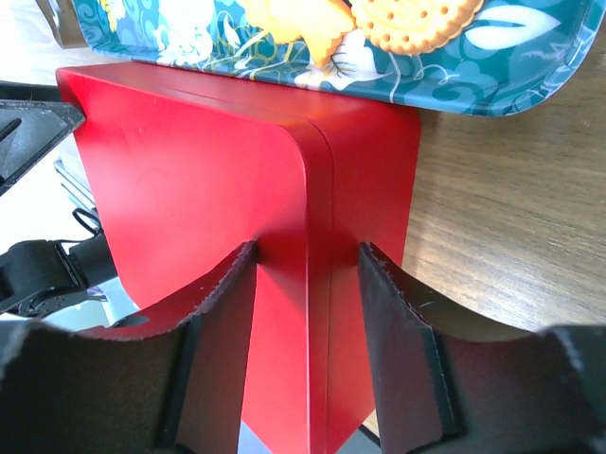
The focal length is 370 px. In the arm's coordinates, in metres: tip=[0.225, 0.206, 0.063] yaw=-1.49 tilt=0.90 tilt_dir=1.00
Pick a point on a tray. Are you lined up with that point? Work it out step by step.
Tray: at (523, 47)
Going straight down, the gripper lands at: (304, 272)
Gap right in the image: about 0.053 m
Gap up in the image: about 0.082 m
Image right, in the arm's axes = (cos(yaw), sin(yaw)) = (cos(-1.49), sin(-1.49)) = (0.081, -0.997)
Image up, in the arm's axes = (-sin(yaw), cos(yaw)) = (0.997, 0.081)
Move = gap right * image right + gap up * image up = 0.053 * (0.081, -0.997) + 0.082 * (0.997, 0.081) = (0.086, -0.046) m
Target = tip + move = (0.225, 0.206) + (0.086, -0.046) = (0.311, 0.160) m
Distance to move = sqrt(0.086^2 + (-0.046)^2) = 0.098 m
Lined up (within 0.02 m)? 0.098 >= 0.02, so no
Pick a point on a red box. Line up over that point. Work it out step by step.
Red box: at (204, 163)
Going straight down, the gripper lands at: (304, 272)
Gap right in the image: about -0.048 m
Gap up in the image: about 0.039 m
Image right, in the arm's axes = (cos(yaw), sin(yaw)) = (cos(-1.49), sin(-1.49)) = (0.081, -0.997)
Image up, in the arm's axes = (-sin(yaw), cos(yaw)) = (0.997, 0.081)
Move = gap right * image right + gap up * image up = -0.048 * (0.081, -0.997) + 0.039 * (0.997, 0.081) = (0.035, 0.051) m
Target = tip + move = (0.225, 0.206) + (0.035, 0.051) = (0.260, 0.257) m
Distance to move = sqrt(0.035^2 + 0.051^2) = 0.062 m
Lined up before the move (within 0.02 m)? 0.062 >= 0.02, so no
